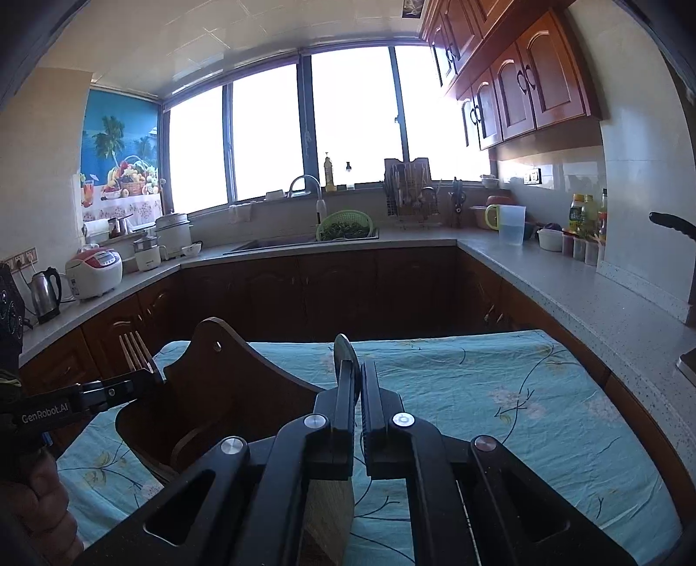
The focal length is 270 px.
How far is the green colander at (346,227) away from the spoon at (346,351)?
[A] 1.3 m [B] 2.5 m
A
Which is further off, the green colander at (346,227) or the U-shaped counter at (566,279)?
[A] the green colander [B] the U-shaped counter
A
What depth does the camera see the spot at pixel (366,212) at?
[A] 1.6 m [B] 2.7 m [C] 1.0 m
A
